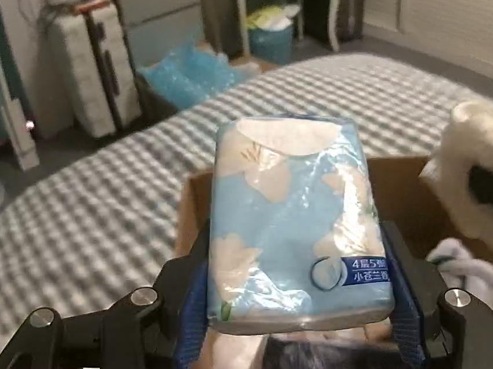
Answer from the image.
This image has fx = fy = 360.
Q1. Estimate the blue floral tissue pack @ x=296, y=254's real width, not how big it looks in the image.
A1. 48mm.

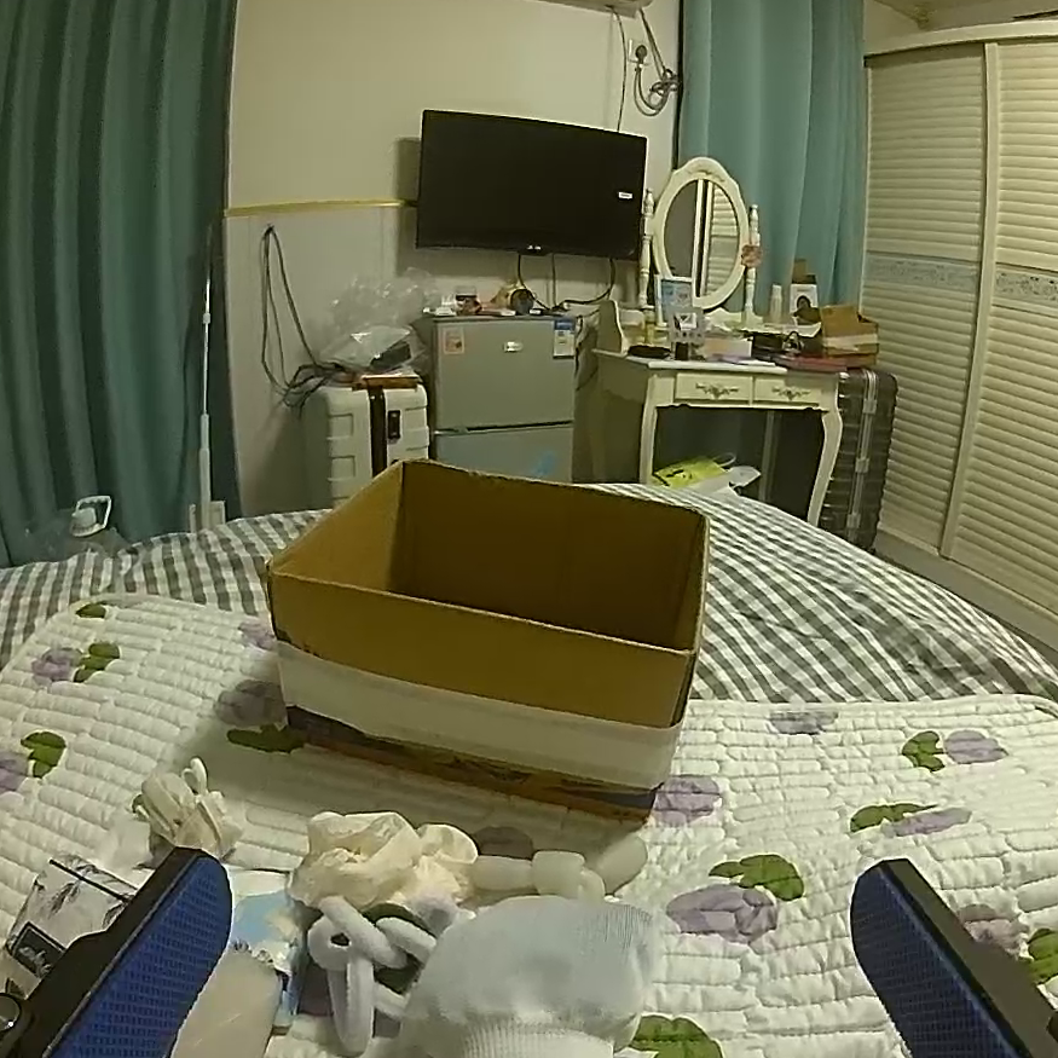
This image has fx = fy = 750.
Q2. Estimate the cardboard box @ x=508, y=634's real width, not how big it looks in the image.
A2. 209mm.

